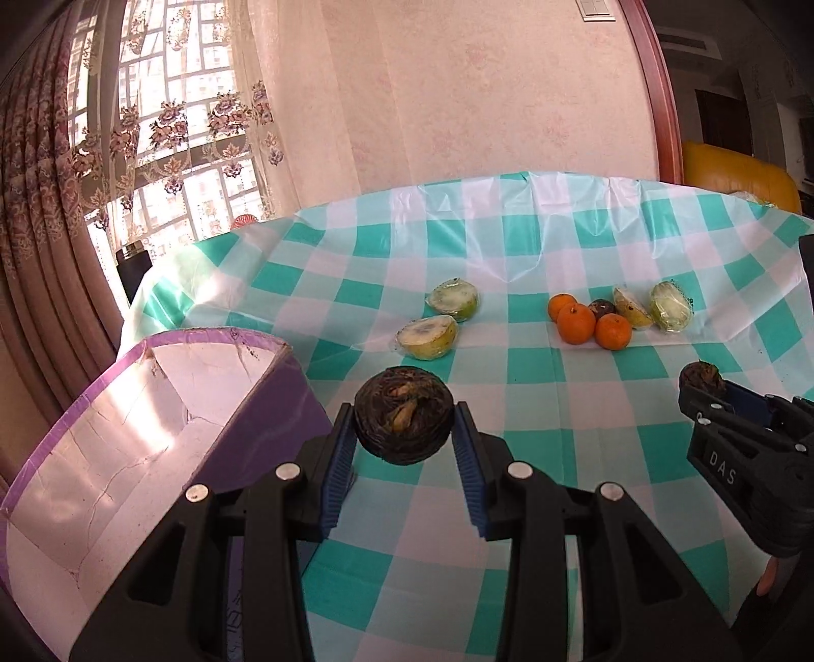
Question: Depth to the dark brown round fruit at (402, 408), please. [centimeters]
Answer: 10.9 centimeters

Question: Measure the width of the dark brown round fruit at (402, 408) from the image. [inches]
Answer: 1.4 inches

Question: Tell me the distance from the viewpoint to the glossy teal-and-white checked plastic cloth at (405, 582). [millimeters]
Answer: 144 millimeters

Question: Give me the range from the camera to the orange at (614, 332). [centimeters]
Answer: 26.5 centimeters

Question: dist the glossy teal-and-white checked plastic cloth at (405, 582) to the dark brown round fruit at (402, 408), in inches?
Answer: 5.0 inches

